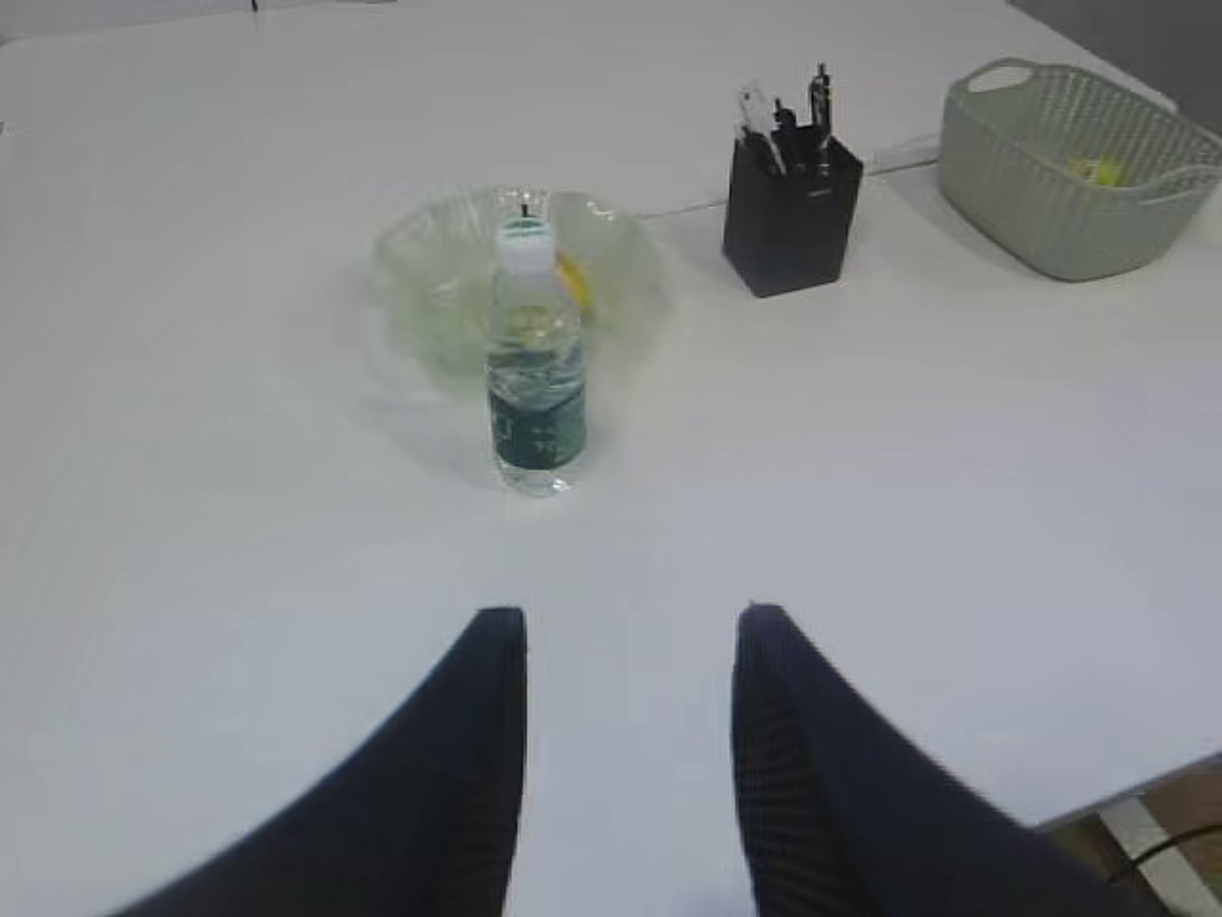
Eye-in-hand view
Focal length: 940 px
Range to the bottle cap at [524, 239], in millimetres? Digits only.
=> 477
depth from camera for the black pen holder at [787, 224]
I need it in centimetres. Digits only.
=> 70
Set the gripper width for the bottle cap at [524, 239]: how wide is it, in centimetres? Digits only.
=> 3
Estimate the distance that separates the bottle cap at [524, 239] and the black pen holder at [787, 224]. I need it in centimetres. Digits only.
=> 29
